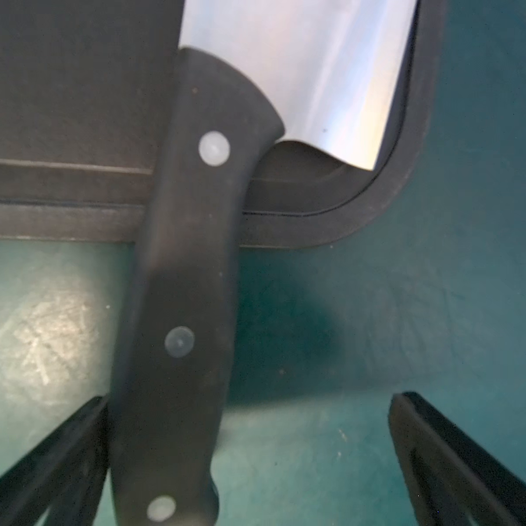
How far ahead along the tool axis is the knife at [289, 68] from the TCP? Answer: About 0.041 meters.
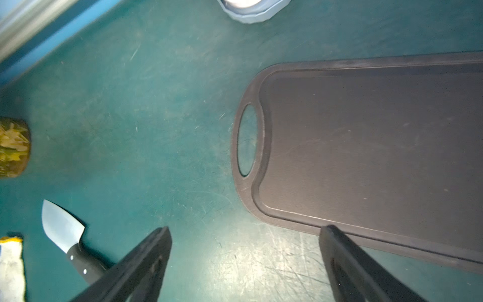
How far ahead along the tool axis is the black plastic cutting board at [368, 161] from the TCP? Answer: About 0.112 meters.
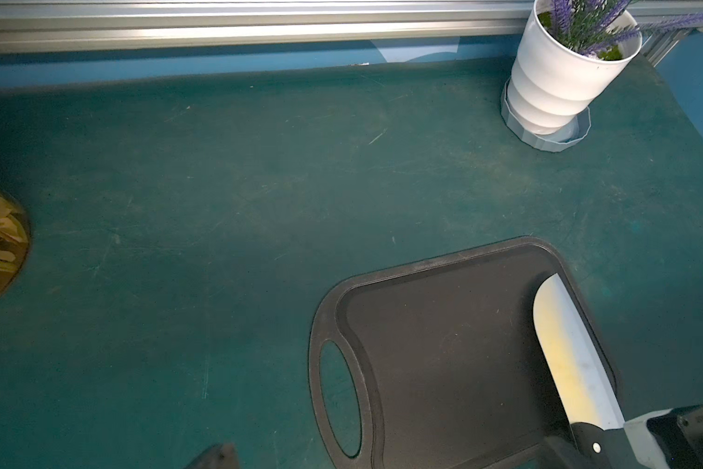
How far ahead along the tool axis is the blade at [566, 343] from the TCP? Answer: About 0.178 meters.
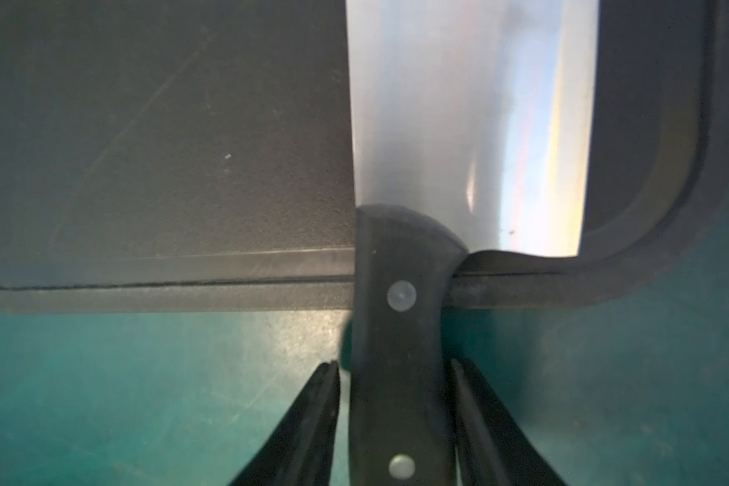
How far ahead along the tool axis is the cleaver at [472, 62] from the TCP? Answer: About 0.025 meters.
